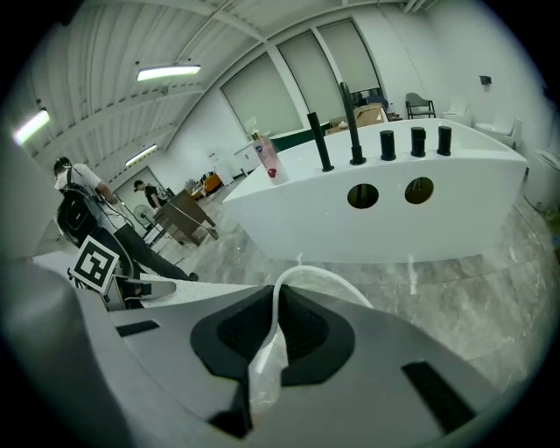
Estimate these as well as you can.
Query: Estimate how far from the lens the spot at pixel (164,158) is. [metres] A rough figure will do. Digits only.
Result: 4.42
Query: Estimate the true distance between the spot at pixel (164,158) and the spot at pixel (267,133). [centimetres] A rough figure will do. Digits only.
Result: 509
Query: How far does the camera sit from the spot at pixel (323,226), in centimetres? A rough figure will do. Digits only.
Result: 58
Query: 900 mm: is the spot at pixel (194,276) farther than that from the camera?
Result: yes
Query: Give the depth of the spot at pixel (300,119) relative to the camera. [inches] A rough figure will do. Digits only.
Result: 104
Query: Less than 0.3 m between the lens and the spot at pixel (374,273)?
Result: no
